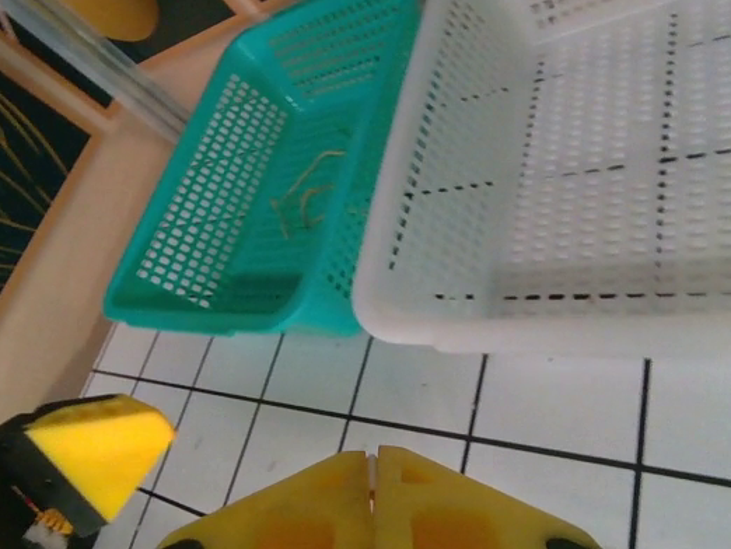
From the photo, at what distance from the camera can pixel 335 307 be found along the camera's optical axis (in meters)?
0.396

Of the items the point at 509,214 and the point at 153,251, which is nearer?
the point at 509,214

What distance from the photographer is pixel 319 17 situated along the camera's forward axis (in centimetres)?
54.6

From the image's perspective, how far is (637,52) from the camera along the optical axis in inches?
16.31

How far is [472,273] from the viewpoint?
14.94 inches

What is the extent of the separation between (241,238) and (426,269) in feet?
0.956

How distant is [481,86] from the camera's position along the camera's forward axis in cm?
42.7

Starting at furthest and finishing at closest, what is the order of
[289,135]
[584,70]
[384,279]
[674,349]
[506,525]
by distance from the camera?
[289,135] → [584,70] → [384,279] → [674,349] → [506,525]

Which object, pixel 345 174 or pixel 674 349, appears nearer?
pixel 674 349

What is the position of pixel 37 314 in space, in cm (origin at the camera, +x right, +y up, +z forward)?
(-41.4, -5.0, 68.6)

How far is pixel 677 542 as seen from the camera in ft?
0.879

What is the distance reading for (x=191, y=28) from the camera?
668mm

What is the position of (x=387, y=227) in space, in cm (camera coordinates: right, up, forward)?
(1.3, 2.8, 33.7)

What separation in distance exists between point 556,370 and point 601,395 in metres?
0.031

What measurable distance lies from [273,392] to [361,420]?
0.328 ft

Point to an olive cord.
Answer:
(304, 195)

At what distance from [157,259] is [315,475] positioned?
1.607 ft

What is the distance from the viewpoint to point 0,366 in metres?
0.653
